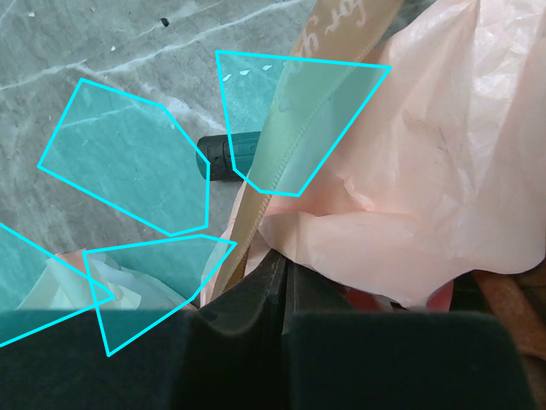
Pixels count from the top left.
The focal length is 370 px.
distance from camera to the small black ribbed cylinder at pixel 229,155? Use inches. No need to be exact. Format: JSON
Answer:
{"answer_in": 6}
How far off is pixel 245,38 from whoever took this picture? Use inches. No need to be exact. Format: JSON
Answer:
{"answer_in": 6}
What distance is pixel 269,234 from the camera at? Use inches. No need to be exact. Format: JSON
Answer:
{"answer_in": 5}
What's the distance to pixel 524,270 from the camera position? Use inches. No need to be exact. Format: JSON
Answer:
{"answer_in": 3}
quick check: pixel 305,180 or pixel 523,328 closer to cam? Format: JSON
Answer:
{"answer": "pixel 523,328"}
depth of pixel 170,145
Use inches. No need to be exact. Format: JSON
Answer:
{"answer_in": 7}
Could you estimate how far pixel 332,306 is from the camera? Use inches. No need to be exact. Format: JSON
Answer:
{"answer_in": 3}
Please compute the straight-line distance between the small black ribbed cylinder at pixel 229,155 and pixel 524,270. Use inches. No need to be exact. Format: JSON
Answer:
{"answer_in": 4}
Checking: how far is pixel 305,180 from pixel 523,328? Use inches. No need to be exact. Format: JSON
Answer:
{"answer_in": 3}
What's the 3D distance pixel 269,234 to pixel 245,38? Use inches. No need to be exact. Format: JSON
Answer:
{"answer_in": 3}
